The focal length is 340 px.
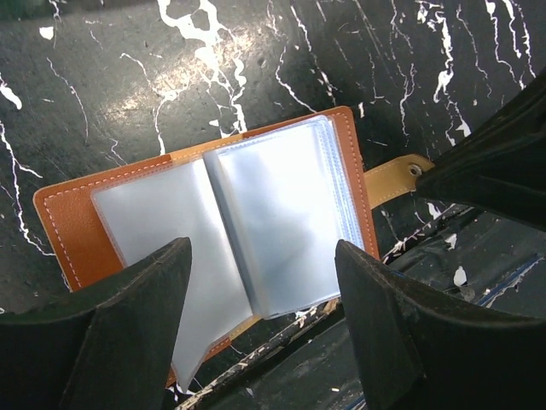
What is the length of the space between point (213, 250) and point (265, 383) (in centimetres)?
10.2

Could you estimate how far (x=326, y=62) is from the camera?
0.615 ft

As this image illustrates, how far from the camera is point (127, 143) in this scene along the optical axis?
0.16m

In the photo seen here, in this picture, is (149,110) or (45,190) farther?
(149,110)

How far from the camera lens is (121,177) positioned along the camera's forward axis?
5.53 inches

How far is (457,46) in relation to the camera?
211 mm

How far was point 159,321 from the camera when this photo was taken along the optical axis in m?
0.10

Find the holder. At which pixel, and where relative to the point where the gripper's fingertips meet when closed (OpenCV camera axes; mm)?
(230, 226), offset (-17, -8, 24)

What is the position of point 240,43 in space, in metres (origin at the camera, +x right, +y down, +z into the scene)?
(-0.014, -0.085, 0.173)

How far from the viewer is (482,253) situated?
9.73 inches

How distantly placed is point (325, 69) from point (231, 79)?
0.179ft

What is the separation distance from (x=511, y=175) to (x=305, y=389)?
0.17m

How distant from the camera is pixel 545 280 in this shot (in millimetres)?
266

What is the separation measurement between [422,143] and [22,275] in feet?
0.78

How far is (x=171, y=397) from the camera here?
190mm

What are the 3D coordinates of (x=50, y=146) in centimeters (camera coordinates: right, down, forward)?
(-10.1, -2.9, 15.5)

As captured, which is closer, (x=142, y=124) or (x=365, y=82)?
(x=142, y=124)

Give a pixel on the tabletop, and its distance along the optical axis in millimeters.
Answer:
(102, 94), 158 millimeters

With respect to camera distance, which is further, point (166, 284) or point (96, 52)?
point (96, 52)
